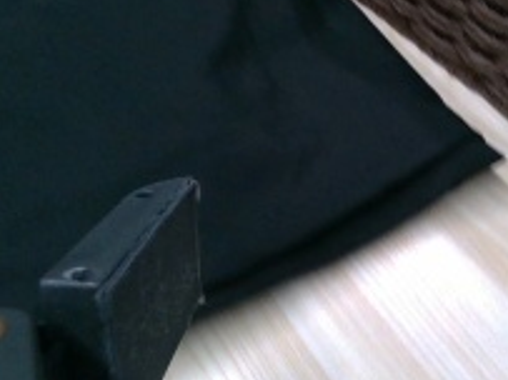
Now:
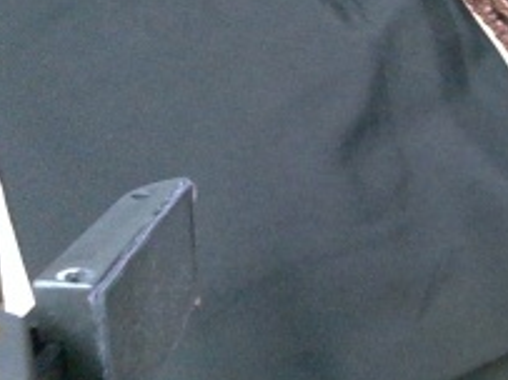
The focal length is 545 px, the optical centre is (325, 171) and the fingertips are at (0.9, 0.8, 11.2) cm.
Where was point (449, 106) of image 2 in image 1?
[308, 36]
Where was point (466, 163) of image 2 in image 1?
[326, 72]
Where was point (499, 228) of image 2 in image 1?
[358, 111]
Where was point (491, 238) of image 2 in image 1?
[352, 119]
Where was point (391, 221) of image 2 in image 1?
[262, 115]
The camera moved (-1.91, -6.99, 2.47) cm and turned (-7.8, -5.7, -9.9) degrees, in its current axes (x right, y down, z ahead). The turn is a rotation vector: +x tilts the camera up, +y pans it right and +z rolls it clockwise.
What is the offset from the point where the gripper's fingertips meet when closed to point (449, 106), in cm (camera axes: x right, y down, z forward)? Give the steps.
Match in image 1: (308, 36)
Lens distortion: small
Corrected for the turn = (308, 36) rotated by (7.8, 5.7, 9.9) degrees = (394, -43)
Shift in y = -43 − 106 = -149 px
Pixels from centre = -43 − 171 = -214 px
Depth = (focal length × move down − pixels from centre × move ahead) / shift = (545 × (-6.99) − (-214) × 2.47) / (-149) = (-3809.55 − (-528.58)) / (-149) = -3280.97 / (-149) = 22.0 cm
Right of the camera = (x − centre x) × depth / focal length = (449 − 325) × 22.0 / 545 = 5.0 cm
Down from the camera = (y − centre y) × depth / focal length = (106 − 171) × 22.0 / 545 = -2.6 cm
Offset = (right, down, depth) − fingertips = (5.0, -2.6, 22.0) − (0.9, 0.8, 11.2) = (4.1, -3.4, 10.8) cm
Between the fingers? no
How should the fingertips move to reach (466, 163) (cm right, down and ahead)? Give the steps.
Match in image 1: (326, 72)
Lens distortion: small
Corrected for the turn = (326, 72) rotated by (7.8, 5.7, 9.9) degrees = (406, -1)
Shift in y = -1 − 163 = -164 px
Pixels from centre = -1 − 171 = -172 px
Depth = (focal length × move down − pixels from centre × move ahead) / shift = (545 × (-6.99) − (-172) × 2.47) / (-164) = (-3809.55 − (-424.84)) / (-164) = -3384.71 / (-164) = 20.6 cm
Right of the camera = (x − centre x) × depth / focal length = (466 − 325) × 20.6 / 545 = 5.3 cm
Down from the camera = (y − centre y) × depth / focal length = (163 − 171) × 20.6 / 545 = -0.3 cm
Offset = (right, down, depth) − fingertips = (5.3, -0.3, 20.6) − (0.9, 0.8, 11.2) = (4.4, -1.1, 9.4) cm
Between the fingers? no
